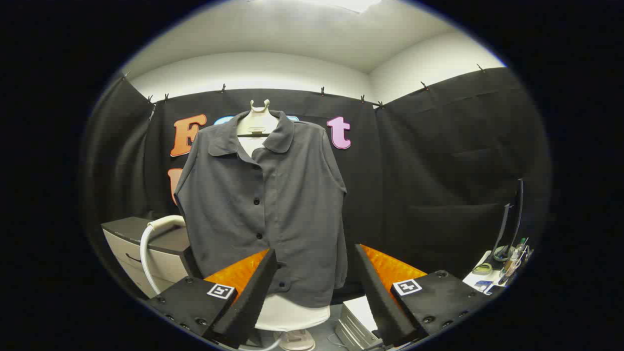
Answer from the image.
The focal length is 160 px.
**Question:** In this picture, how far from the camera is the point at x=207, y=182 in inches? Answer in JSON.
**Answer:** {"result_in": 14.1}

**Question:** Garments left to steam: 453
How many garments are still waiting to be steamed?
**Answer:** There are 453 garments left to steam.

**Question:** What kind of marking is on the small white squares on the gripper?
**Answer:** Black-and-white square marker patterns

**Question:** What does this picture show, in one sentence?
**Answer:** It shows a gripper in front of a dark grey collared shirt hanging on a pale stand in a black-curtained area.

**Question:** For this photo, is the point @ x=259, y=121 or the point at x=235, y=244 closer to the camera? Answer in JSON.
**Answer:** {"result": "point at x=235, y=244"}

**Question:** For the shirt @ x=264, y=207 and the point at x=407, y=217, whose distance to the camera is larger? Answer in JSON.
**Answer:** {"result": "point at x=407, y=217"}

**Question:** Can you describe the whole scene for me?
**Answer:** A dark grey buttoned shirt hangs on a pale stand in front of black curtains, with colourful letters fixed to the curtain behind it. Two black and orange gripper fingers reach in from the bottom of the view. There is a drawer unit on the left and a cluttered white surface on the right.

